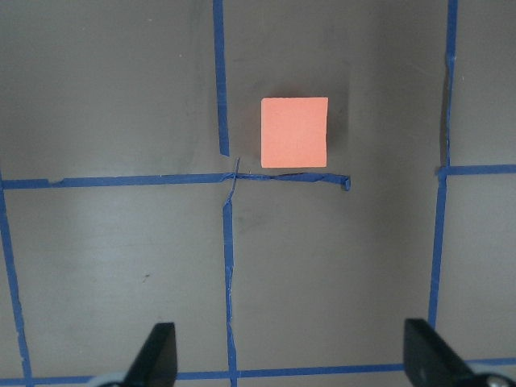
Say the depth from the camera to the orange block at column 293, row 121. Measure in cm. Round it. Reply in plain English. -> The orange block at column 293, row 121 sits 33cm from the camera.
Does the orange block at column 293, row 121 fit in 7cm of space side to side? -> Yep.
